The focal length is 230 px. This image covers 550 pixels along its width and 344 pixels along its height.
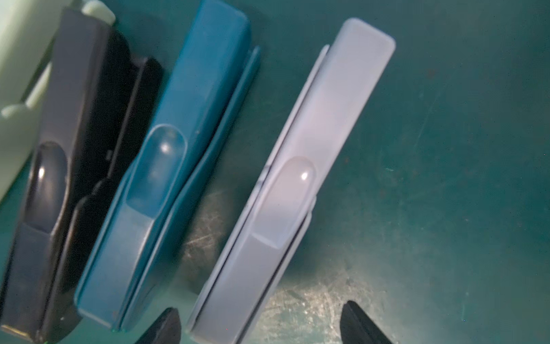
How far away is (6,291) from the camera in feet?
0.288

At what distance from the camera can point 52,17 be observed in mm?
88

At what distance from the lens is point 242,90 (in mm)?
103

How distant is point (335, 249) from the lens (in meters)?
0.125

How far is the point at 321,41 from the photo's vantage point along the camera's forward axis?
4.50 inches

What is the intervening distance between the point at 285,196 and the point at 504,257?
0.125 metres

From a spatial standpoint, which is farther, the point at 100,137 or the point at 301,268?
the point at 301,268

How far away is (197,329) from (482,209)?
14.9 centimetres

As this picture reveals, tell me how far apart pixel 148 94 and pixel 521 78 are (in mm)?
180

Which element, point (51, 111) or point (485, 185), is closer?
point (51, 111)

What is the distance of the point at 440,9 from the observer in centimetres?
11.5

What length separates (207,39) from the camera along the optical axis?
0.084 meters

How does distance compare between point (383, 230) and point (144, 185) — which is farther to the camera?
point (383, 230)

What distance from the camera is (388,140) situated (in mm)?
120

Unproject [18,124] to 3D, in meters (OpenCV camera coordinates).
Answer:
(-0.121, -0.021, 0.098)

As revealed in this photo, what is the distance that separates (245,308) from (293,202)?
4.7 centimetres

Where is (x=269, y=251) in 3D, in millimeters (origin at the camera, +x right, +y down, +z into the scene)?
(-3, 30, 92)

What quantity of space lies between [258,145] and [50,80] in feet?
0.286

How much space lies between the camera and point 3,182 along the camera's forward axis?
0.354 feet

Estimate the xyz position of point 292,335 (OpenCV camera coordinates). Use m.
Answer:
(0.009, 0.085, 0.129)

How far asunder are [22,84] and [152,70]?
54mm
